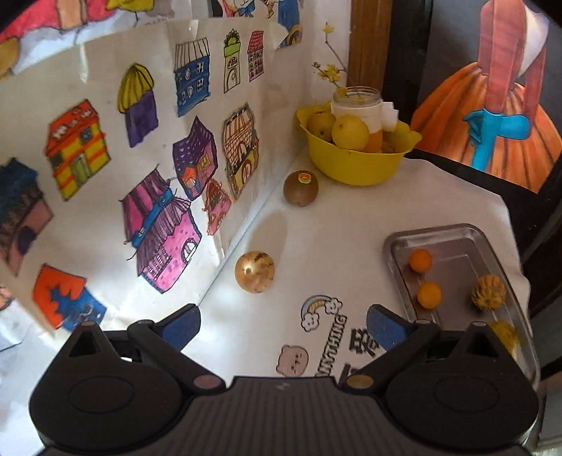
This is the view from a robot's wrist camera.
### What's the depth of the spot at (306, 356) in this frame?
~11 inches.

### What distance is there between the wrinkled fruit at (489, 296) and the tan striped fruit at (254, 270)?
~12 inches.

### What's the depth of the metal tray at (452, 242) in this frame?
~14 inches.

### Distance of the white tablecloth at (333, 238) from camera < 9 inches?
No.

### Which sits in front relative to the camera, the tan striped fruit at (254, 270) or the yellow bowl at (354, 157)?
The tan striped fruit.

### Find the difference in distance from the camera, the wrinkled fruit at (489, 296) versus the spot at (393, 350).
~7 inches.

